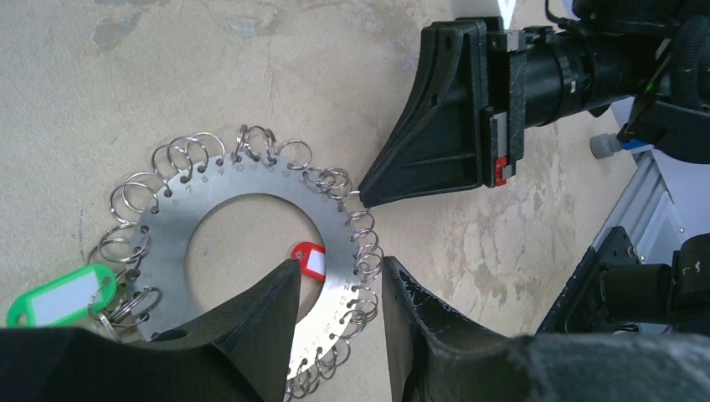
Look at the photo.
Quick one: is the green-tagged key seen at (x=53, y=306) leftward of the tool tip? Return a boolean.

True

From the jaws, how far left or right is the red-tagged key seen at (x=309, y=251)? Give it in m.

Approximately 0.026 m left.

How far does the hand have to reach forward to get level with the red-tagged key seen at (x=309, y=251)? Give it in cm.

That'd be 5.6 cm.

